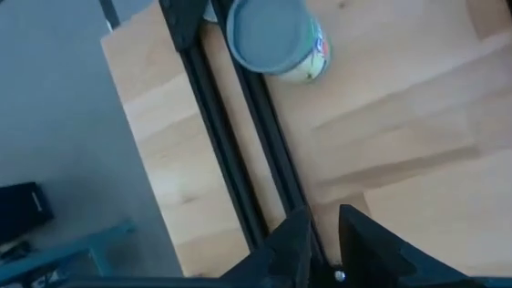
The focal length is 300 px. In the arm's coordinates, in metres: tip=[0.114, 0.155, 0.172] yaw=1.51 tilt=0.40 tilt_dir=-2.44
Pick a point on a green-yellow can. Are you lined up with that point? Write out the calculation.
Green-yellow can: at (269, 34)
Going straight down, the gripper lands at: (358, 174)
Error right in the picture ≈ -0.061 m
Error up in the picture ≈ 0.112 m
Picture right, in the arm's axes = (cos(yaw), sin(yaw)) = (cos(1.51), sin(1.51)) = (0.061, 0.998)
Picture up, in the arm's axes = (-sin(yaw), cos(yaw)) = (-0.998, 0.061)
Move = error right × picture right + error up × picture up = -0.061 × (0.061, 0.998) + 0.112 × (-0.998, 0.061) = (-0.115, -0.054) m
Goal = tip + move = (0.114, 0.155) + (-0.115, -0.054) = (-0.001, 0.101) m
Length of the move = √((-0.115)² + (-0.054)²) = 0.127 m
Lined up (within 0.02 m)? 0.127 ≥ 0.02, so no
